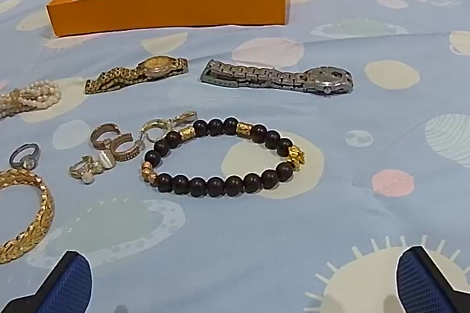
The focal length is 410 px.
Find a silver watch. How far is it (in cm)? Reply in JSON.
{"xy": [321, 80], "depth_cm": 23.7}
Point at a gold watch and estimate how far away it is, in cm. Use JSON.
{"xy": [153, 67], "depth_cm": 25.8}
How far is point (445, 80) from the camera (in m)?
0.238
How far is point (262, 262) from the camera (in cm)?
15.4
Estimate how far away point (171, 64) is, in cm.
26.3
